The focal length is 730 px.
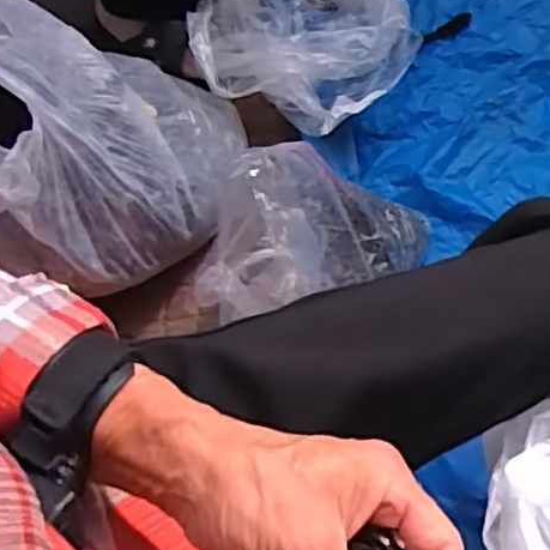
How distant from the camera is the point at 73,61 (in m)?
0.759

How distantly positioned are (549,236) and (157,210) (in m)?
0.477

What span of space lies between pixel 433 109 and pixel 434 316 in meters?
0.583

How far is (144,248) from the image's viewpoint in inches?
33.18

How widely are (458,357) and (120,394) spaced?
0.182m

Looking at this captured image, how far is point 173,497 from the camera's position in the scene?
0.330 m

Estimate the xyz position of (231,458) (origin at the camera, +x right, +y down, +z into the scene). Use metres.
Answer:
(-0.015, 0.070, 0.315)

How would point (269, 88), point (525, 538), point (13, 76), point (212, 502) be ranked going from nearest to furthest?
point (212, 502) → point (525, 538) → point (13, 76) → point (269, 88)

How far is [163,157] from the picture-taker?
81.3 cm

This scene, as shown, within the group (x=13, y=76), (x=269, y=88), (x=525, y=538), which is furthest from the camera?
(x=269, y=88)

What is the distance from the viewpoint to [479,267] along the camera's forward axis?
1.460ft

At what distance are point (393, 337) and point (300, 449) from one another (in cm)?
13.7

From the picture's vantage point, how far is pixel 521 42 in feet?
3.153

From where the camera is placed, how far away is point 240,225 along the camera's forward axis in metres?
0.762

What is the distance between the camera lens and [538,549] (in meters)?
0.418

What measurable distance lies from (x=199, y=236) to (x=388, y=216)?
22.5 cm

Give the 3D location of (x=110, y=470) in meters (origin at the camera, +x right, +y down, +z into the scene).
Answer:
(-0.066, 0.078, 0.343)

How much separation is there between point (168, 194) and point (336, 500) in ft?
1.835

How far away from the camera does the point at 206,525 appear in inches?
12.47

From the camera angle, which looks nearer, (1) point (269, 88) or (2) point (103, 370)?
(2) point (103, 370)

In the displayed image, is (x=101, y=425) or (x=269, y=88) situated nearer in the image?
(x=101, y=425)

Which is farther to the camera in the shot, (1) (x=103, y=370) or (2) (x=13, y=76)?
(2) (x=13, y=76)

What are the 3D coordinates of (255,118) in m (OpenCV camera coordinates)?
(-0.028, -0.229, 1.053)
